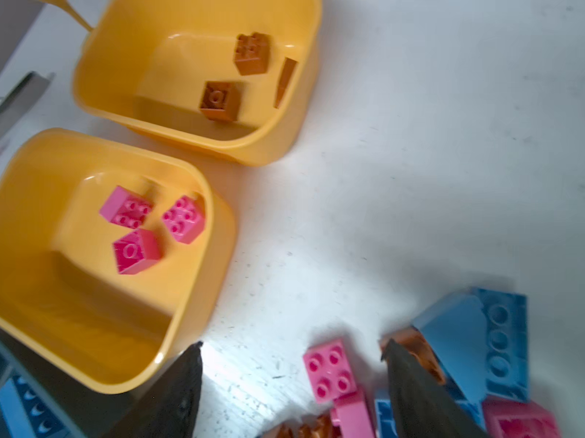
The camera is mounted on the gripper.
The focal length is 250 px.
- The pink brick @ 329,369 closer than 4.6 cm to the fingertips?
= No
